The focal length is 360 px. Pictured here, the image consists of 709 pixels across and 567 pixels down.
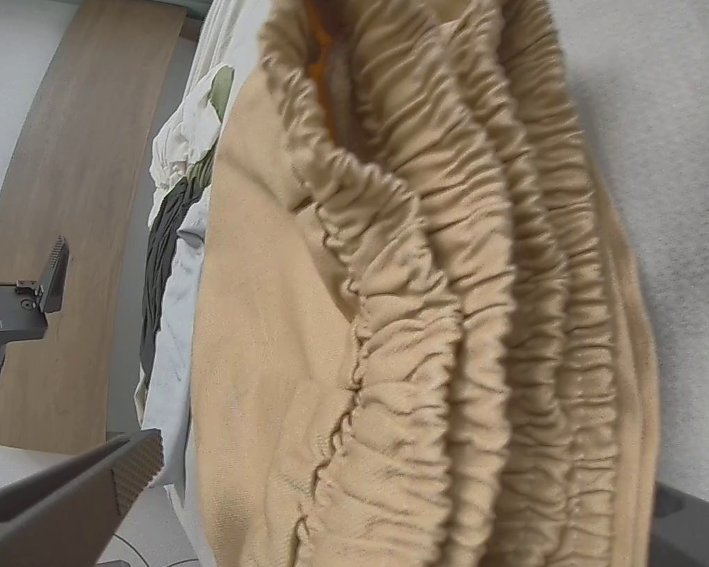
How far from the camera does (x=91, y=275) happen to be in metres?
0.816

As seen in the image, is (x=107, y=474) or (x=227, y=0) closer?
(x=107, y=474)

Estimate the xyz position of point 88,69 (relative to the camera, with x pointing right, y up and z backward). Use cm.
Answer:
(-83.5, 66.5, -84.4)

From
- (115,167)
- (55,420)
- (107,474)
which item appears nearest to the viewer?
(107,474)

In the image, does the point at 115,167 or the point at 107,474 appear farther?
the point at 115,167

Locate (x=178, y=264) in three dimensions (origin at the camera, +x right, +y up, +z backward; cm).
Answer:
(-22.4, 2.2, -42.8)

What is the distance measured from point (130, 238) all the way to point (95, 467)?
1014 mm

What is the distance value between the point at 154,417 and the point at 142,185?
756mm

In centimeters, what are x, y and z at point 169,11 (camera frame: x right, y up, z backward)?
(-66.3, 98.3, -99.9)

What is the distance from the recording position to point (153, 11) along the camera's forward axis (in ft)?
3.177

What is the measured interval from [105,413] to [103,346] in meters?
0.174

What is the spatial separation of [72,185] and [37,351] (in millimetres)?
462

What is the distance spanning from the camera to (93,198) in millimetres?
836

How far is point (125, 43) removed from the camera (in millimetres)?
911

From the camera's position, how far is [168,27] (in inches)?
39.16

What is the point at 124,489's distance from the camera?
0.070 meters

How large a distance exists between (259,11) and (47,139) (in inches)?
34.23

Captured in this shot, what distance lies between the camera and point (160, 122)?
0.983m

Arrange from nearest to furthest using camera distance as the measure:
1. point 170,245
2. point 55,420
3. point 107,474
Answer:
point 107,474 < point 170,245 < point 55,420

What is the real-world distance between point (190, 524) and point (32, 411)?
710 millimetres

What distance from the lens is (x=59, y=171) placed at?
0.790m

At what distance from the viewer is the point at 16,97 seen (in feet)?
2.520
